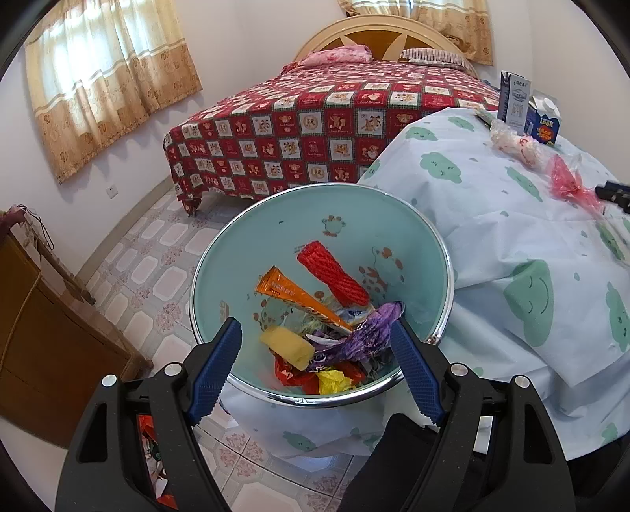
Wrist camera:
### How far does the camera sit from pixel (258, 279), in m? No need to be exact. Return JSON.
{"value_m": 0.30}

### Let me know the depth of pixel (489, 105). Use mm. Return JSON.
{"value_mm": 450}

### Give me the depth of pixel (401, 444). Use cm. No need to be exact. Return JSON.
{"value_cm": 14}

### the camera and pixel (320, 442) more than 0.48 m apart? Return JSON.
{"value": false}

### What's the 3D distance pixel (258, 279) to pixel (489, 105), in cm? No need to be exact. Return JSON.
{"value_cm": 74}

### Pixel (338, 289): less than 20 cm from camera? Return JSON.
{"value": false}

